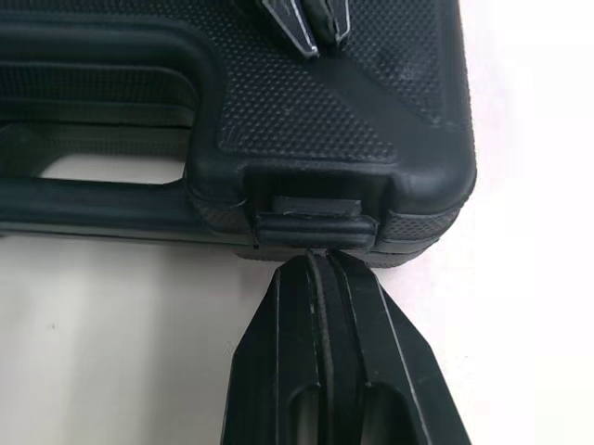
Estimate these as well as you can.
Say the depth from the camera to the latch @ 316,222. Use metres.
0.078 m

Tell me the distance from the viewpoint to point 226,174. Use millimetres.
72 mm

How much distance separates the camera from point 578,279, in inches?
4.2 in

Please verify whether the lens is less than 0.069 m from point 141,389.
no

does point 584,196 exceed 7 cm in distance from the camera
yes

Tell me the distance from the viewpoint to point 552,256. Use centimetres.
11.0 cm

